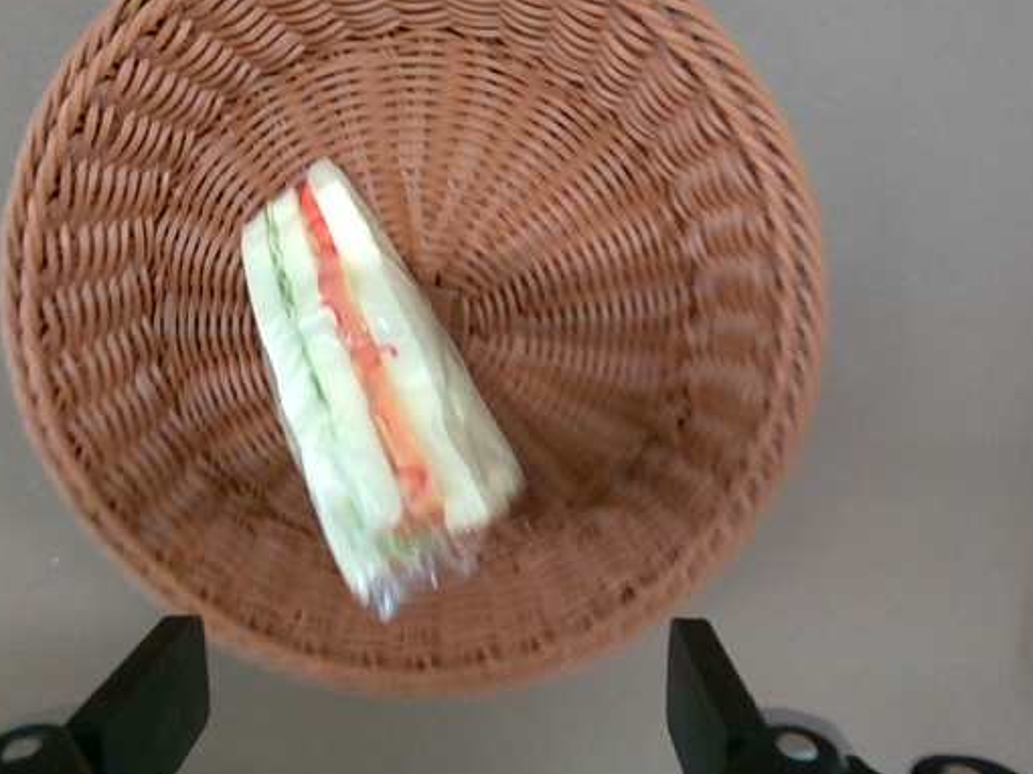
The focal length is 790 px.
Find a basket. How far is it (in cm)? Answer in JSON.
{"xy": [574, 163], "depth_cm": 30.3}
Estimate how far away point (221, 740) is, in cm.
38.4
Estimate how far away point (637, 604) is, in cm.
30.9
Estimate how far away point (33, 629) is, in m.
0.365
